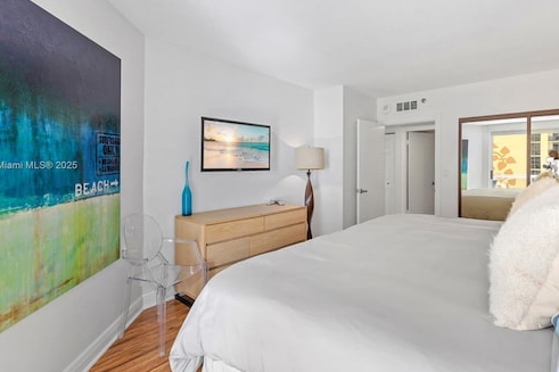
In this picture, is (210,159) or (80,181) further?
(210,159)

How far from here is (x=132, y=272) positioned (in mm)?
2640

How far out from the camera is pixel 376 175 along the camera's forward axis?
4.84 meters

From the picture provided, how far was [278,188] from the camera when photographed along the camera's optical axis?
4163mm

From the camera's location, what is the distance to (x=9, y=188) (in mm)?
1426

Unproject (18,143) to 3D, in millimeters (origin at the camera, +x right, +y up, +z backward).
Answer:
(-1222, 205, -1459)

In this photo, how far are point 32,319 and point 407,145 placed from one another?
225 inches

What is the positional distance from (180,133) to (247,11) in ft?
4.62

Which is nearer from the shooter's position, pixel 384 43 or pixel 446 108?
pixel 384 43

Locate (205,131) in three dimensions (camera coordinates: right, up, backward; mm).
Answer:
(-800, 610, -3264)

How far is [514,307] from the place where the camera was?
94 centimetres

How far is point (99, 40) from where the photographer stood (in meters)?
2.11

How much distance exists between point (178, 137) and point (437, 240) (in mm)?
2531

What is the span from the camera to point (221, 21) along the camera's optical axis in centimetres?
237

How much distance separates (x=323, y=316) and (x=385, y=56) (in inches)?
114

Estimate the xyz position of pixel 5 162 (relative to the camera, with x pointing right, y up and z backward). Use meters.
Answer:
(-1.22, 0.11, -1.39)

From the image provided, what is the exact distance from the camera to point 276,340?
1.17 metres

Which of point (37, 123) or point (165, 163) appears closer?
point (37, 123)

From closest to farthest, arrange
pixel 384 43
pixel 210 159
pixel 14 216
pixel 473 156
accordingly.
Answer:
pixel 14 216 < pixel 384 43 < pixel 210 159 < pixel 473 156

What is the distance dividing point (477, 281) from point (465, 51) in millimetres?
2596

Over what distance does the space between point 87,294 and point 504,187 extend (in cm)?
487

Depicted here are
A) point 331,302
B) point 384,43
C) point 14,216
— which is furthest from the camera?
point 384,43

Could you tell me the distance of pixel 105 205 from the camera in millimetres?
2190
